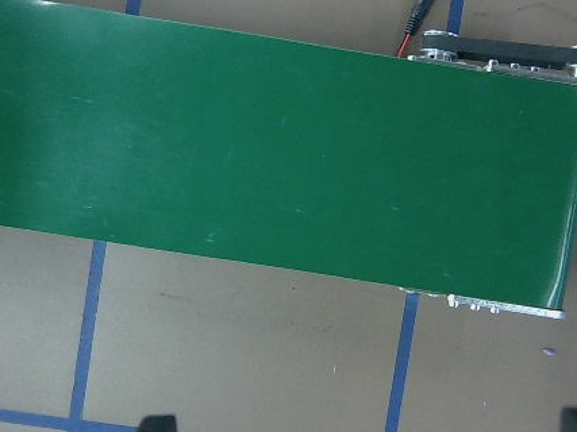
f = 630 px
### From where this photo was taken, how far away is the surface at 243,73 (centimetres)?
41.0

### From where this photo was taken, how far away is the surface at 415,166 (centimetres)?
41.1

### The surface at 497,293 and the surface at 416,417: which one is nearer to the camera?
surface at 497,293

### the depth at the surface at 204,149 (centimetres)?
41.5

### Give an estimate of the distance between the surface at 292,201 and the surface at 474,209. Measure in centimetres.
12.2

